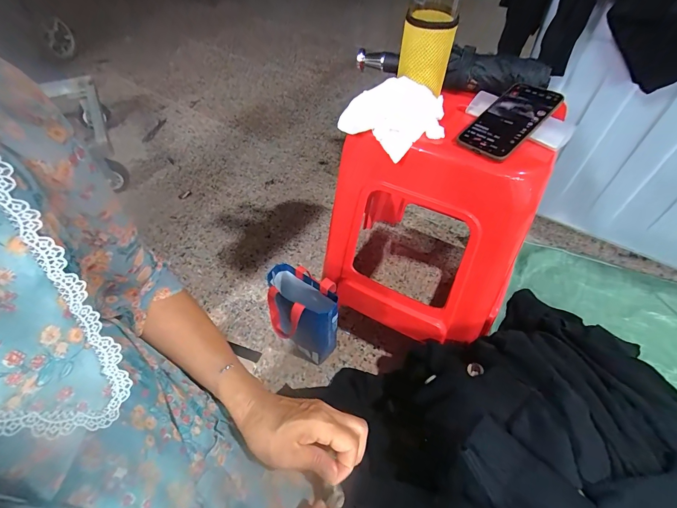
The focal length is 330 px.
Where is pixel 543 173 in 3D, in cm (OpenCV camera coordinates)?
(27.5, -10.8, 44.8)

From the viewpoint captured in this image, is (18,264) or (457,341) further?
(457,341)

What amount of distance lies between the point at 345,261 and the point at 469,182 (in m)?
0.314

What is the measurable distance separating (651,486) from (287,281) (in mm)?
639

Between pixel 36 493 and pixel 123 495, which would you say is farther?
pixel 123 495

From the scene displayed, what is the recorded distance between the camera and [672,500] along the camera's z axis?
439 mm

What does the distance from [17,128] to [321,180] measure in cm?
104.4

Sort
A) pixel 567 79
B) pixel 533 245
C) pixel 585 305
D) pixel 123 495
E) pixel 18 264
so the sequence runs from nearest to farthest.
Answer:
pixel 18 264 → pixel 123 495 → pixel 567 79 → pixel 585 305 → pixel 533 245

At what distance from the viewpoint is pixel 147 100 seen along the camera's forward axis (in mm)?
1454

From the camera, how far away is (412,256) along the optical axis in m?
0.987

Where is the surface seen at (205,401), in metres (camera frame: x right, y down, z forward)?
(-0.140, 0.156, 0.351)

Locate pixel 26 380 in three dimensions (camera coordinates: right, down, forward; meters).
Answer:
(-0.176, 0.071, 0.188)

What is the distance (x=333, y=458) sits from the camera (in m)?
0.332

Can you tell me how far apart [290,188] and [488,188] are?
80.5cm

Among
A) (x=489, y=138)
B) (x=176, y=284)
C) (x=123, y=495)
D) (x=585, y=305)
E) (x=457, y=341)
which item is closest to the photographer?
(x=123, y=495)

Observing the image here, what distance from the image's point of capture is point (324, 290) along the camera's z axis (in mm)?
665

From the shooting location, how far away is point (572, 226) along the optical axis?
3.343 ft

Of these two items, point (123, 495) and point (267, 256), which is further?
point (267, 256)

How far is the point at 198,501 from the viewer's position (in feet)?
0.934

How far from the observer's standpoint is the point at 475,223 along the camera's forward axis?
503mm

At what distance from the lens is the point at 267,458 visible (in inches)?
12.43

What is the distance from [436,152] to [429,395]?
413 mm

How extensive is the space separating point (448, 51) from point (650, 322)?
0.819 metres
